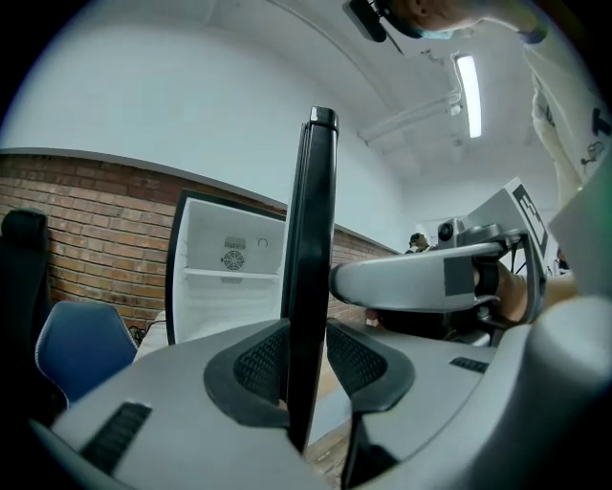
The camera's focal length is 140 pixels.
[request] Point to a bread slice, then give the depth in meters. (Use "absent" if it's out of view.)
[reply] absent
[request] Is it the case that pixel (385, 344) is closer to the camera than pixel (401, 155)? Yes or no?
[reply] yes
[request] If I'm looking through this camera, how far away is pixel (338, 191)? (in meters)
[reply] 1.26
[request] Can the camera see the white fridge cabinet right now? Yes or no?
[reply] yes
